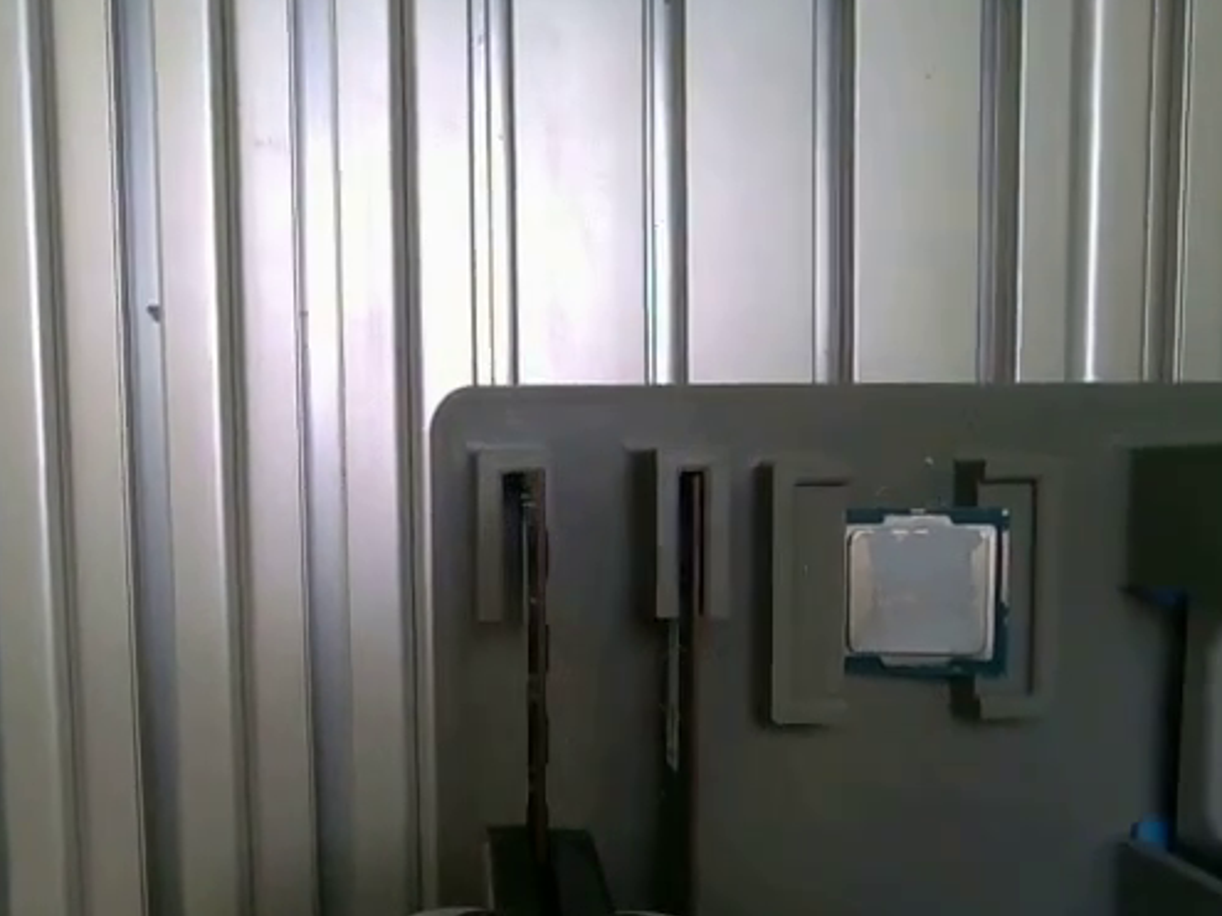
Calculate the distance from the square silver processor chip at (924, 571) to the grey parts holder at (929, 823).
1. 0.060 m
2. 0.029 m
1
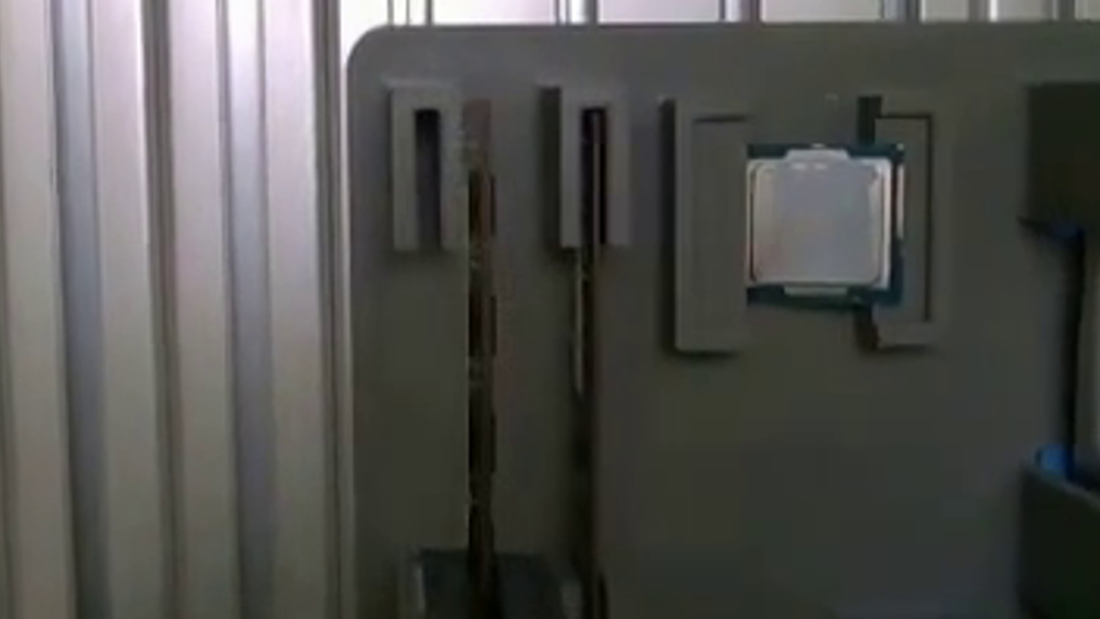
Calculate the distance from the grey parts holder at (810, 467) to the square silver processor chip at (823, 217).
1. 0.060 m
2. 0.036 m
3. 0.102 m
1
